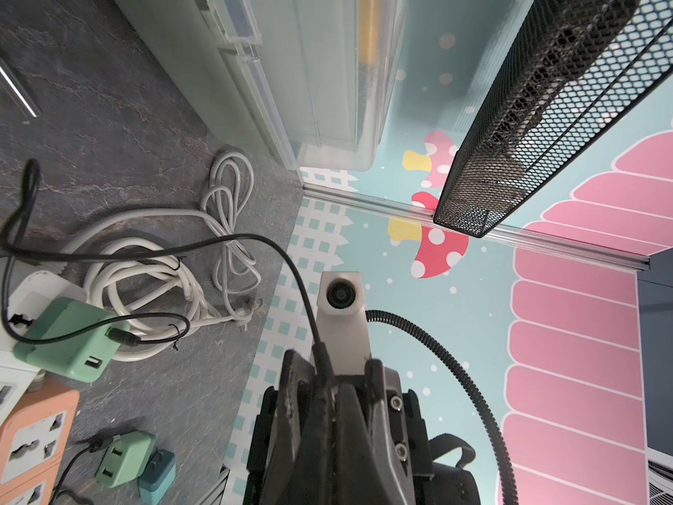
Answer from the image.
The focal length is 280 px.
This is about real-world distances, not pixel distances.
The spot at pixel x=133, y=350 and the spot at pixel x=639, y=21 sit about 449 mm from each other.
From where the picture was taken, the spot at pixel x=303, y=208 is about 902 mm away.
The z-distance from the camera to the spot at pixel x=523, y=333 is 745 mm.
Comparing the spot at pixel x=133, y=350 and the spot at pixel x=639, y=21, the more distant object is the spot at pixel x=133, y=350.
